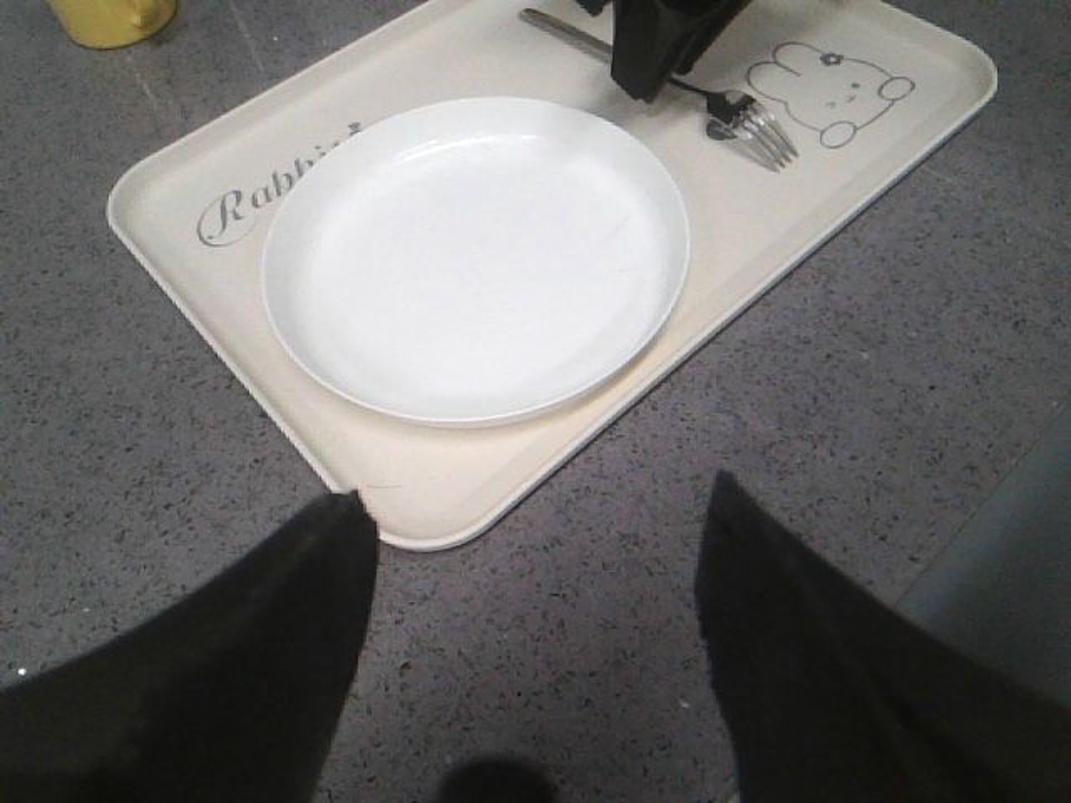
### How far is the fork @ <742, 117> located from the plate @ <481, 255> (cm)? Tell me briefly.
Just about 15.0 cm.

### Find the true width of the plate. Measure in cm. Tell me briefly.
Looks like 18.2 cm.

